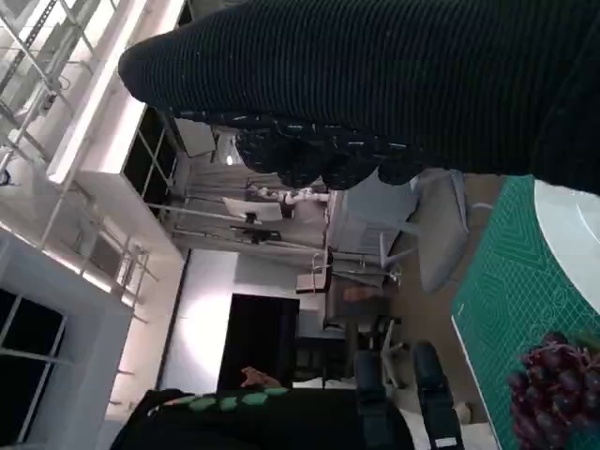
From the camera's viewpoint, is the grapes at 555,397 closer in than the glove at 394,84? -> No.
From the camera's viewpoint, is the spot at pixel 340,48 closer in than the spot at pixel 302,163? -> Yes.
For this image, determine the depth of the spot at pixel 384,26. Report lengths in cm. Round it. -> 7 cm.
